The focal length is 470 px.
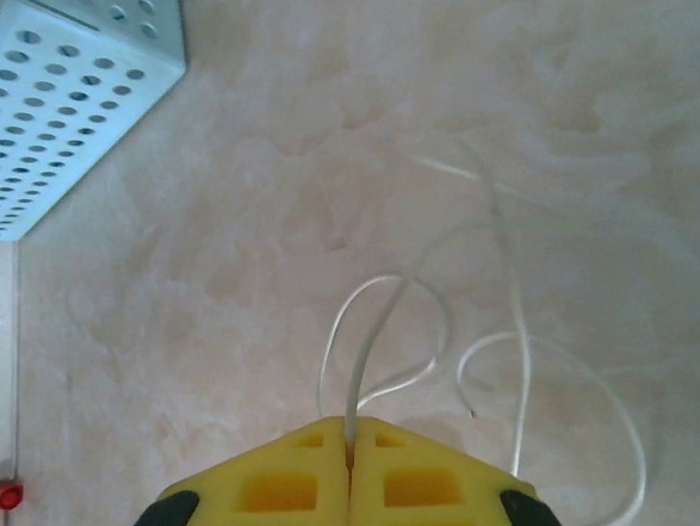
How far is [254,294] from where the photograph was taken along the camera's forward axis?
7.84 inches

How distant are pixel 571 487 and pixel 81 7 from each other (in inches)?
9.95

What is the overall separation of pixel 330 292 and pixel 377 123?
63 mm

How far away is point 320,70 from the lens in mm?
185

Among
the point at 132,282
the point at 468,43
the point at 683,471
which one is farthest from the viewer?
the point at 132,282

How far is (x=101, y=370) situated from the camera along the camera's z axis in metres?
0.284

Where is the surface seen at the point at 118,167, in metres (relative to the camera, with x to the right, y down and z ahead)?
(-0.145, -0.060, 0.291)

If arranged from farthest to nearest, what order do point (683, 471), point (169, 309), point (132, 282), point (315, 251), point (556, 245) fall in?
1. point (132, 282)
2. point (169, 309)
3. point (315, 251)
4. point (556, 245)
5. point (683, 471)

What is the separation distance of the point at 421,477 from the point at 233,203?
167mm

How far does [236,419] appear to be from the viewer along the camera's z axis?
7.87 inches

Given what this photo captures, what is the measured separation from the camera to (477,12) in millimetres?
144

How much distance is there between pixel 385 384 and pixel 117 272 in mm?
201

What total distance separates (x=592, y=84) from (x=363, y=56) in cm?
8.2

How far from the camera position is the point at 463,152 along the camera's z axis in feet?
0.470

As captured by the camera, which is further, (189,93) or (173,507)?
(189,93)

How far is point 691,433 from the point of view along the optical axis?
0.103 metres

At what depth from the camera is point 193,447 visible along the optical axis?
21.8cm

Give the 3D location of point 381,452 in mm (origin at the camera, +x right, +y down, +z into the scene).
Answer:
(5, 30, 74)

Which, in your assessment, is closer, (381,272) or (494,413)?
(494,413)

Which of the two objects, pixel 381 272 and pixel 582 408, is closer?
pixel 582 408

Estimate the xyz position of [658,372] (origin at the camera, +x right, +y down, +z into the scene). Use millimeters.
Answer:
(71, 25, 108)

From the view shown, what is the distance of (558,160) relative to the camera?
126mm
